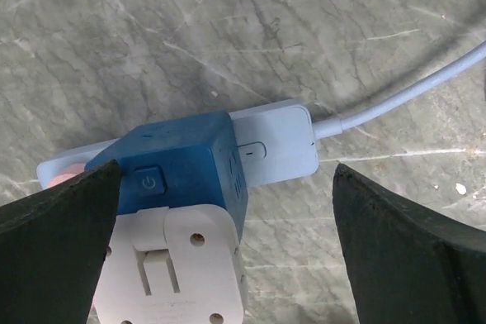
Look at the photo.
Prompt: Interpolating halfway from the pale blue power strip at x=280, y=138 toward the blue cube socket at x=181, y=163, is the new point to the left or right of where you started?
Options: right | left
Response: left

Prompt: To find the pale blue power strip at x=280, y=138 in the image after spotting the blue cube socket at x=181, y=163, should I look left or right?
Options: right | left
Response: right

